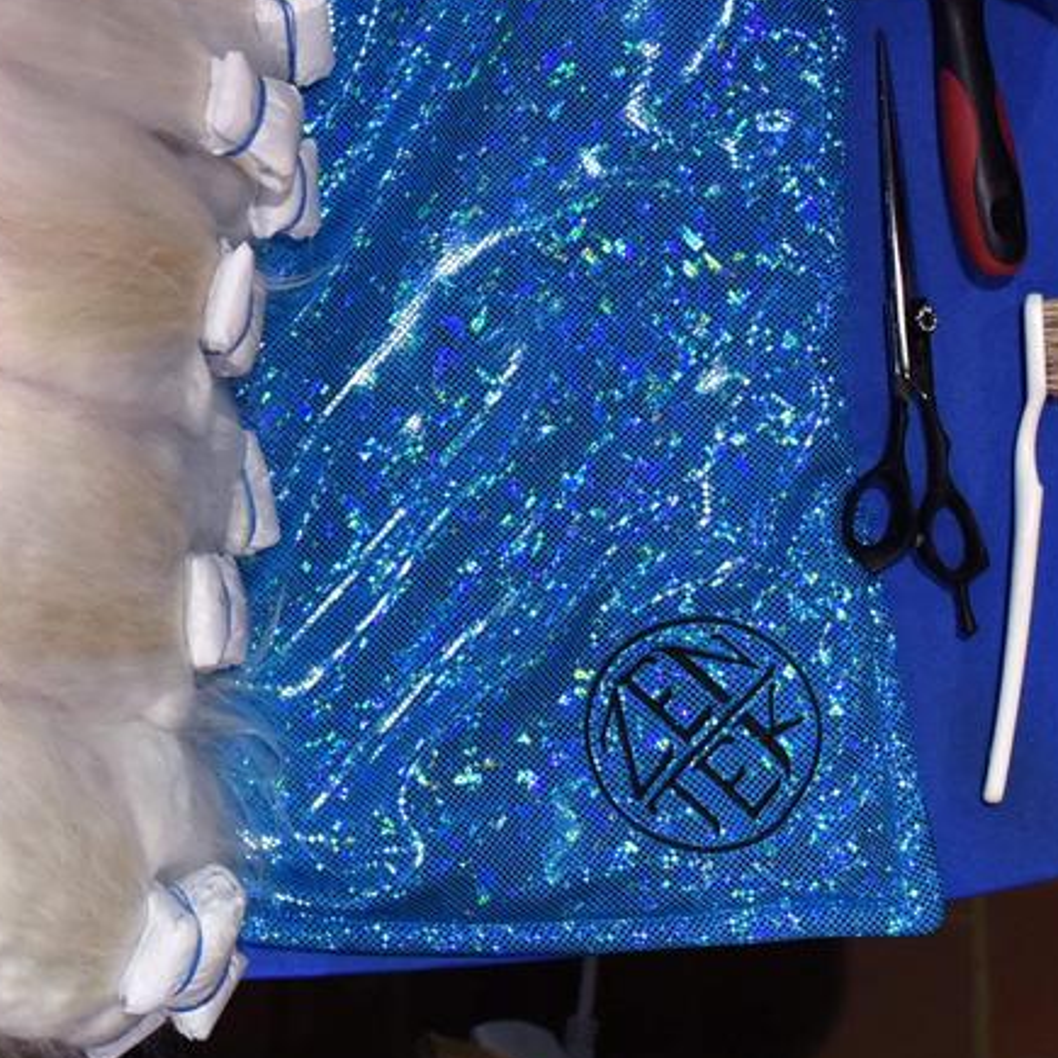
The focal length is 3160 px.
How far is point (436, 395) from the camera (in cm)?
112.7
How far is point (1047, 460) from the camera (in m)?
1.14
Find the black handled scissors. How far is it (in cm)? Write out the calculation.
Position in the image: (905, 400)
Edge pixels: (881, 37), (957, 628)
Apparent size = √((957 − 881)² + (628 − 37)²) = 596 px
Real size ≈ 21.3 cm
Distance from the camera = focal length × real size ÷ apparent size = 3160 × 21.3 ÷ 596 = 112.9 cm
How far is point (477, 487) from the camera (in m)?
1.12
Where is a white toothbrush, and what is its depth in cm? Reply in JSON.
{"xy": [1025, 570], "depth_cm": 112.0}
